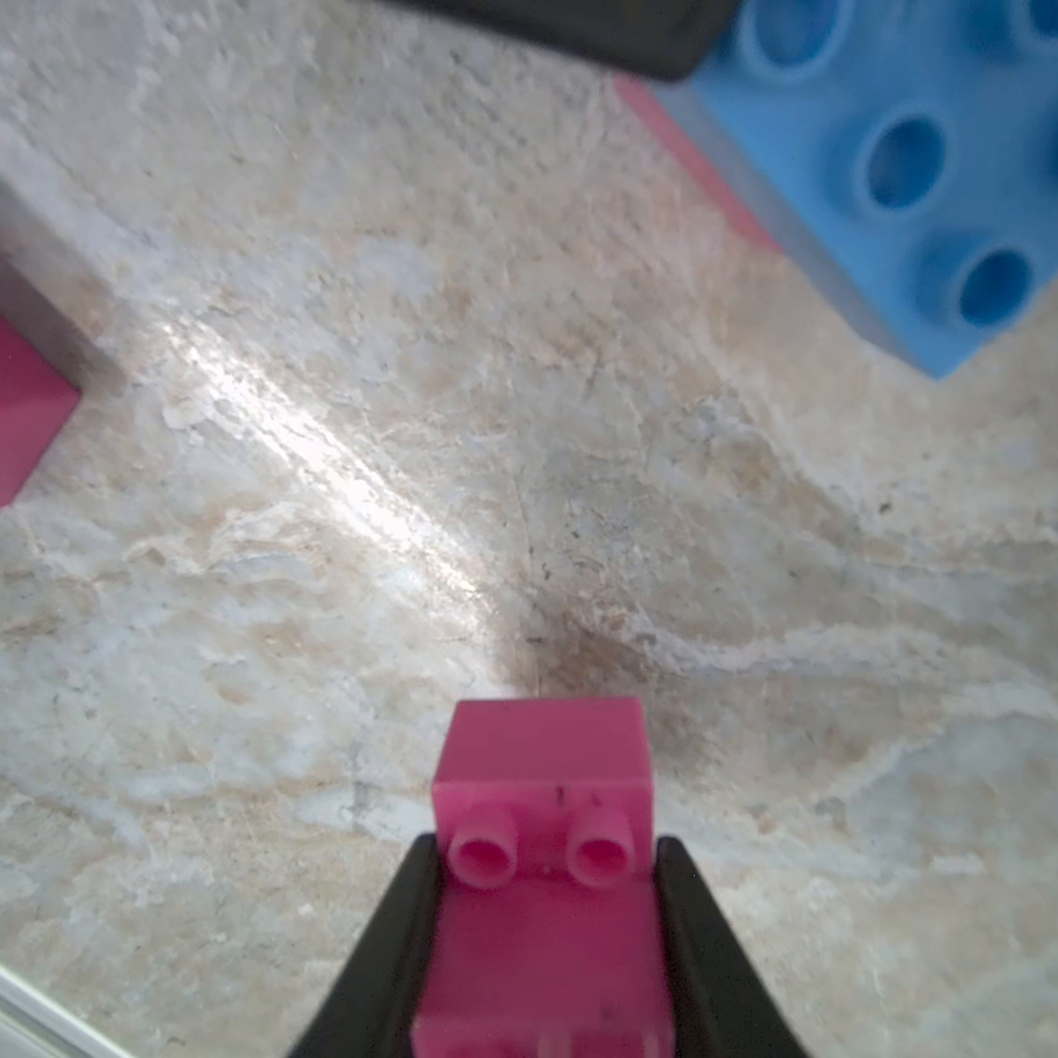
Q1. Seen by the camera, which item is not farther right, the pink square brick at pixel column 542, row 777 or the blue brick at pixel column 936, row 141?
A1. The pink square brick.

Q2. Within the frame, could more equal-width items be lined up side by side to the right of the blue brick at pixel column 936, row 141 than to its left?
A2. No.

Q3. If y increases upward from the bottom of the image, is the y of the pink square brick at pixel column 542, row 777 minus the y of the blue brick at pixel column 936, row 141 positive or negative?
A3. Negative.

Q4. Zoomed in at the top of this image and scrolling down, which of the blue brick at pixel column 936, row 141 or the pink square brick at pixel column 542, row 777 comes into view first?
A4. The blue brick.

